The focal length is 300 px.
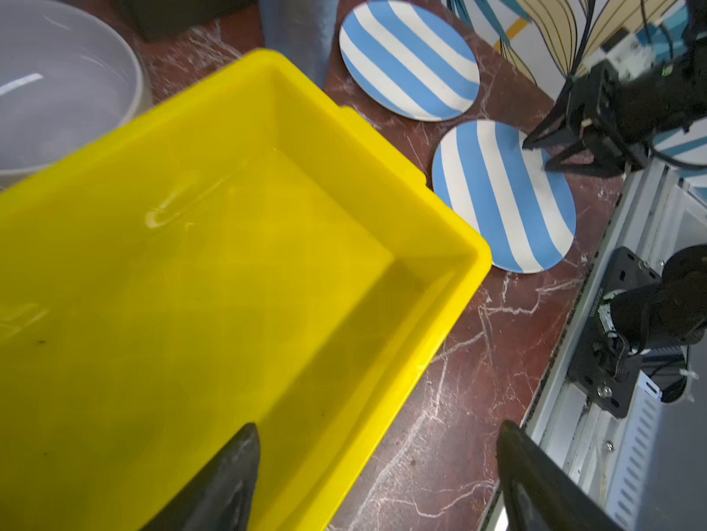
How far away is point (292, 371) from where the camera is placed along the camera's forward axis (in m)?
0.260

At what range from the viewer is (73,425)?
22.6 cm

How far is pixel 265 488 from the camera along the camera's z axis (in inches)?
9.11

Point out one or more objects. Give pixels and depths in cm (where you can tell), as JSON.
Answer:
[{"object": "plastic bin", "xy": [192, 284], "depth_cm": 26.8}, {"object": "lilac bowl", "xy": [22, 92]}]

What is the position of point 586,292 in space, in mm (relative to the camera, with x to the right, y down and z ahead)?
(291, 31, 349)

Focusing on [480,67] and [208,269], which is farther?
[480,67]

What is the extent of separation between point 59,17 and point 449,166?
1.251 ft

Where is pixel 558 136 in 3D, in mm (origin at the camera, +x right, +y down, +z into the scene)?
(222, -131, 303)

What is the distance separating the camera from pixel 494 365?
298 millimetres

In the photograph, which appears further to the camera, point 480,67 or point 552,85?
point 552,85

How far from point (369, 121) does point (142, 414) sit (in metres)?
0.351

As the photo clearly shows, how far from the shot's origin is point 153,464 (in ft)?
0.739

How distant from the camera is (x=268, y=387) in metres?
0.253

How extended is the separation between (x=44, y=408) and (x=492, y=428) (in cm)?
35.7

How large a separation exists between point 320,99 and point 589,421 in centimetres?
39.4

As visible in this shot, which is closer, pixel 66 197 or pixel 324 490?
pixel 324 490

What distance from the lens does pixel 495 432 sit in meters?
0.278

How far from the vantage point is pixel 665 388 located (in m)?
0.320
